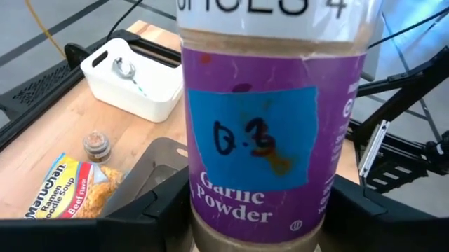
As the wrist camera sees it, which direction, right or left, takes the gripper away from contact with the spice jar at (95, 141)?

right

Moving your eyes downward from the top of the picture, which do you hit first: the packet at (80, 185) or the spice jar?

the spice jar

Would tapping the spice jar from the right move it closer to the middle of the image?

no

